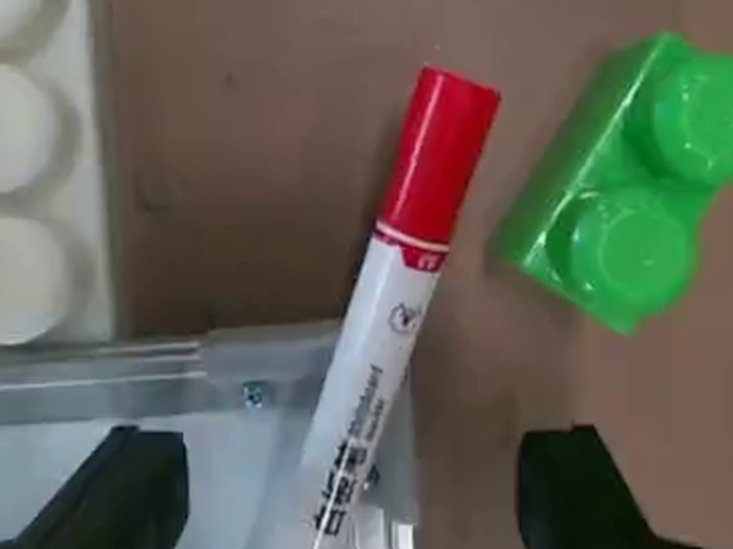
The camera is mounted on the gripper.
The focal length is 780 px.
**What distance is the point at (190,63) from the camera at, in millimeters?**
That's 196 millimeters.

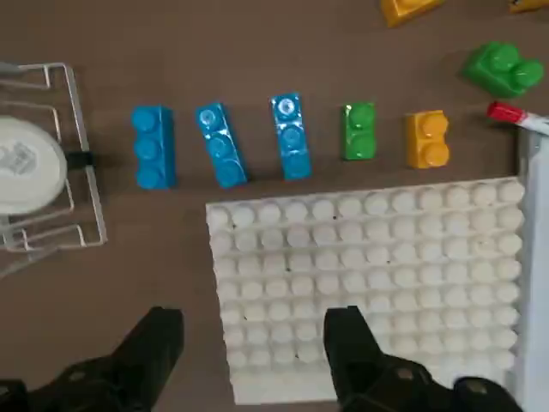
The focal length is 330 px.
**What distance is the point at (394,233) from the camera at, in millimeters?**
That's 398 millimeters.

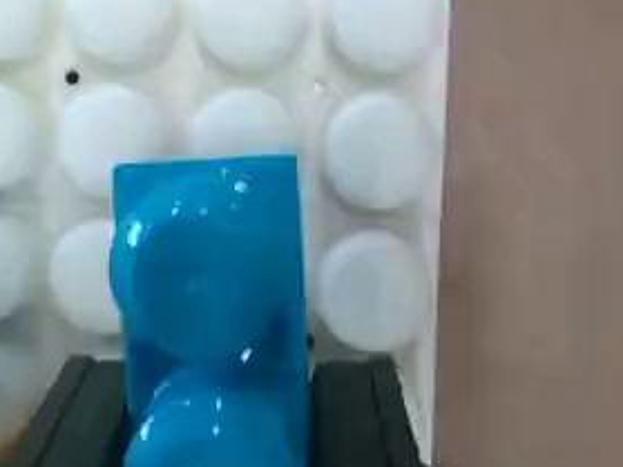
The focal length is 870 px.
**What distance is the point at (324,177) from the camera at, in millimeters?**
That's 207 millimeters.

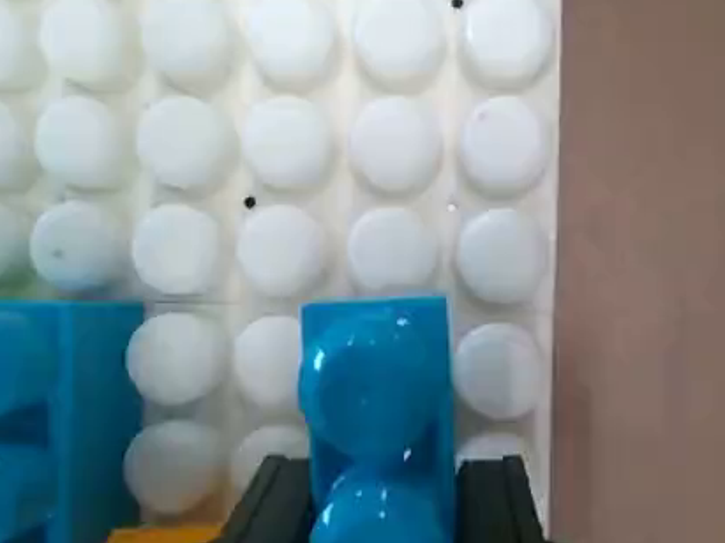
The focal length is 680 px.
**What distance is the point at (267,231) from the camera at, in millimeters?**
That's 200 millimeters.

